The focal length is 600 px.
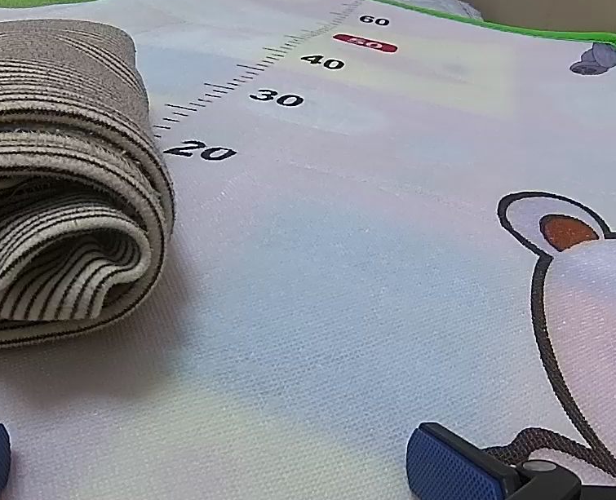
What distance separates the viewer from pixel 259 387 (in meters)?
0.160

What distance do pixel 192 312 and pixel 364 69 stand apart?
0.311m

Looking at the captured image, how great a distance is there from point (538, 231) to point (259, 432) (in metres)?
0.161

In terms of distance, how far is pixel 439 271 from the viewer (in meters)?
0.215

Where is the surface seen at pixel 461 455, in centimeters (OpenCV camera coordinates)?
(3.0, 3.8, 10.9)

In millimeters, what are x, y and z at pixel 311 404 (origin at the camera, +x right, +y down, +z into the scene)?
(1, 41, 157)

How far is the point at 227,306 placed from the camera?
0.606 ft

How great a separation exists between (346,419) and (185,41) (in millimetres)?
374

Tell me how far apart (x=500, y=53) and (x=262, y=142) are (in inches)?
13.18

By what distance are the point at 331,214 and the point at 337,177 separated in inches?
1.39

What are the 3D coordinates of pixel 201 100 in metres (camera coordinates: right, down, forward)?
(-0.059, -0.086, 0.338)

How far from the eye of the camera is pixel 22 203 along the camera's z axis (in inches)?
5.34

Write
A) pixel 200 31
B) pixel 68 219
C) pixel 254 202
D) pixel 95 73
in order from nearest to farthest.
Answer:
pixel 68 219
pixel 95 73
pixel 254 202
pixel 200 31

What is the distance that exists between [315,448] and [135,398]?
0.162 feet

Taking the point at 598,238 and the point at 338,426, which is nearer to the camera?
the point at 338,426

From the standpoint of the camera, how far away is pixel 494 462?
0.331 ft

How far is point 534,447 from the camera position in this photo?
15.1 cm

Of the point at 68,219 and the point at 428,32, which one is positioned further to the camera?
the point at 428,32

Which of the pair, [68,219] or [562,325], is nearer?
[68,219]

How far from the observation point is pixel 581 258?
0.237 meters

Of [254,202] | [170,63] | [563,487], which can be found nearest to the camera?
[563,487]

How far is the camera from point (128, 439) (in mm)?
142

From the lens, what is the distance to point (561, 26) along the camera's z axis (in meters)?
0.607
